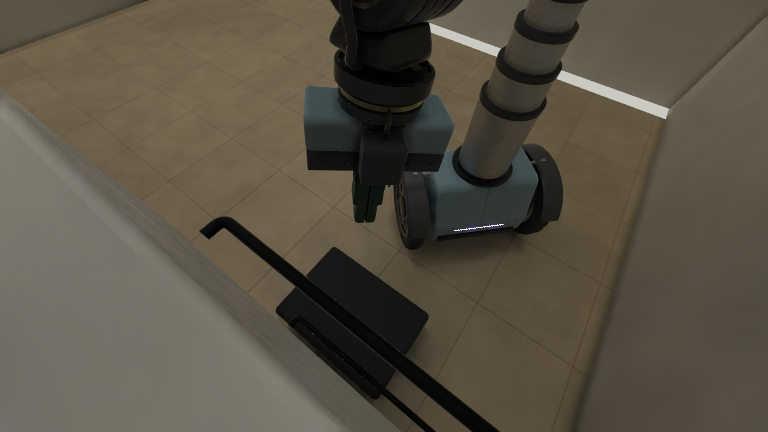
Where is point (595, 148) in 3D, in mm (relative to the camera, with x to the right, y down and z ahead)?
(1130, -361, 1502)

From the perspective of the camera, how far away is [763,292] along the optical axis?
1.924 feet

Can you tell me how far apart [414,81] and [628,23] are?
213.5 cm

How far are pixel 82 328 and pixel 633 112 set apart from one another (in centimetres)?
232.8

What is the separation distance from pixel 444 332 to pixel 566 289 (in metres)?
0.52

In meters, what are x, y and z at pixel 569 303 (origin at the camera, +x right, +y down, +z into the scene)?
(0.703, 0.332, 1.065)

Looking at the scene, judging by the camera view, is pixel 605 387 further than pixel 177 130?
No

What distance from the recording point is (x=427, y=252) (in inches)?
45.88

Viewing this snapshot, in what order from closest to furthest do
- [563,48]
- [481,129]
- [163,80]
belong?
[563,48]
[481,129]
[163,80]

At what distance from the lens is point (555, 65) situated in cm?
60.2

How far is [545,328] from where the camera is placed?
1.02 metres

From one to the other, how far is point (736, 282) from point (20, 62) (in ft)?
11.72

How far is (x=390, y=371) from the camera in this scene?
0.78 m

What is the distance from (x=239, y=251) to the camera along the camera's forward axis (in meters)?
1.15

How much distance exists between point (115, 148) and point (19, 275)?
1789 millimetres

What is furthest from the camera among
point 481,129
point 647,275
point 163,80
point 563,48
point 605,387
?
point 163,80

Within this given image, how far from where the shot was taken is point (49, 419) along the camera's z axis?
118 millimetres

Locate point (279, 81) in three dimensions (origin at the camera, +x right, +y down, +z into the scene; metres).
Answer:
(-0.655, -0.844, 1.762)

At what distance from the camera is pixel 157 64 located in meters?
1.83

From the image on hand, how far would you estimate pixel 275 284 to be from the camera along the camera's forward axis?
1.08 meters

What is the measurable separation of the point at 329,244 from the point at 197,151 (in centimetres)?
89.4

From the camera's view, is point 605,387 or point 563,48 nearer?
point 563,48
